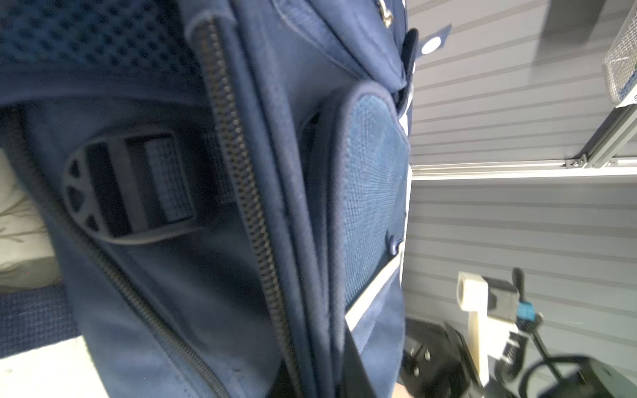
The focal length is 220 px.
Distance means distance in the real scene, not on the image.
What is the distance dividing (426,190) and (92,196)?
88.9cm

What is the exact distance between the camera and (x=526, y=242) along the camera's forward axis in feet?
2.047

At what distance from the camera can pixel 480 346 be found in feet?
0.726

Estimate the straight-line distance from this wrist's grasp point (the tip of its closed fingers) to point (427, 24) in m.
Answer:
0.503

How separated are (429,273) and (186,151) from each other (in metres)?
0.805

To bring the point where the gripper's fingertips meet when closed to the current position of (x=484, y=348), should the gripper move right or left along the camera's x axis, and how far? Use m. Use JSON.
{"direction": "right", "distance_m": 0.166}

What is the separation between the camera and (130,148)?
0.058 m

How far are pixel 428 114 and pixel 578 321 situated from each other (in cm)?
58.1

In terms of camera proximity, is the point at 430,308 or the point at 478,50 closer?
the point at 478,50

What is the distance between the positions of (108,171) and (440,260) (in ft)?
2.688

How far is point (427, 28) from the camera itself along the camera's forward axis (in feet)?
1.336

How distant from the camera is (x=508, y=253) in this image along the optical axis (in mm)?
636

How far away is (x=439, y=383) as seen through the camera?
22.4cm

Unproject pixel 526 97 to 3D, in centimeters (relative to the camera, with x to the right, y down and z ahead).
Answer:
(44.8, -20.4, 47.9)

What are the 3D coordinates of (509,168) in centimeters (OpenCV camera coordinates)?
(59.0, -8.8, 69.0)

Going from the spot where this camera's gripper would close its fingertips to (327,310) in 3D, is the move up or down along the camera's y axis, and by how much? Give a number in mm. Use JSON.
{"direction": "up", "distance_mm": 21}

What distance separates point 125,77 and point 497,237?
0.850 m

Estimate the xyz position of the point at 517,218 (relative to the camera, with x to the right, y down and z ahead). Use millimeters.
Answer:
(582, 54, 653)

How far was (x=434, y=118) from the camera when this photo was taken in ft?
1.980

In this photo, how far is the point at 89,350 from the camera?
90mm

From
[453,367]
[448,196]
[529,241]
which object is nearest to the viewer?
[453,367]

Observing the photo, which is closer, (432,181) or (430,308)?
(430,308)

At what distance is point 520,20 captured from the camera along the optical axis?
1.190 feet

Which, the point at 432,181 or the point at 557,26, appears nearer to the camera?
the point at 557,26

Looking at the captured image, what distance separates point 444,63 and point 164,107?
55.3 centimetres

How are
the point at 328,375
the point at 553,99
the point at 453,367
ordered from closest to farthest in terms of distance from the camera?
the point at 328,375, the point at 453,367, the point at 553,99

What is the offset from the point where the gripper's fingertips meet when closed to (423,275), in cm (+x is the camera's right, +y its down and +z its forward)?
(34.2, 18.5, 63.5)
